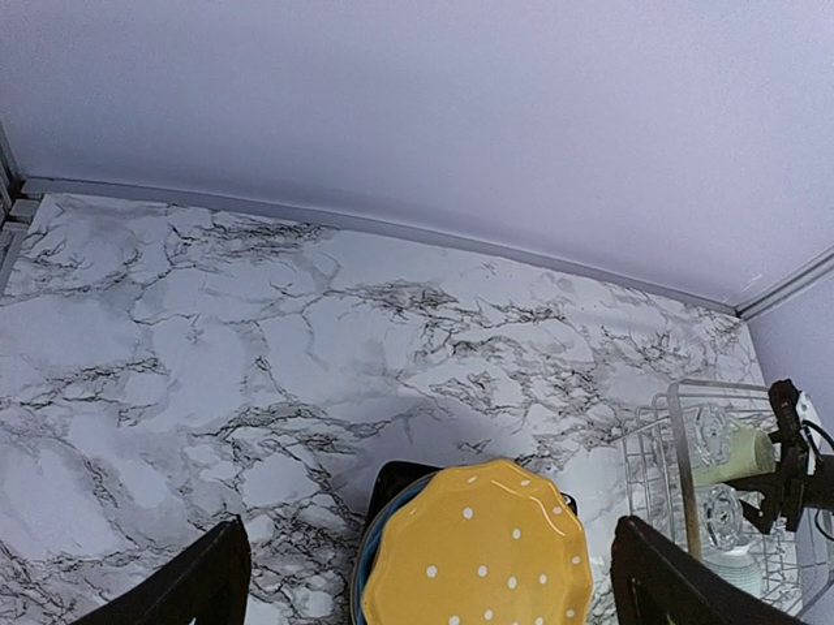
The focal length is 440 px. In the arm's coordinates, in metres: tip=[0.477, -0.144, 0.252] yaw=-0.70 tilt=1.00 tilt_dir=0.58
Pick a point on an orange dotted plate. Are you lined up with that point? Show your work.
Orange dotted plate: at (476, 554)
Going straight down, the gripper lands at: (298, 544)
Offset right in the image ≈ 0.116 m
Offset up in the image ≈ -0.004 m
Image right, in the arm's axes = (cos(yaw), sin(yaw)) = (cos(-0.70), sin(-0.70)) = (0.765, -0.644)
Image up, in the arm's axes = (-sin(yaw), cos(yaw)) = (0.644, 0.765)
Move = offset right × image right + offset up × image up = 0.116 × (0.765, -0.644) + (-0.004) × (0.644, 0.765) = (0.086, -0.078) m
Target = tip + move = (0.477, -0.144) + (0.086, -0.078) = (0.563, -0.222) m
Length of the move = √(0.086² + (-0.078)²) = 0.116 m
Lined up (within 0.02 m)? 0.116 ≥ 0.02, so no
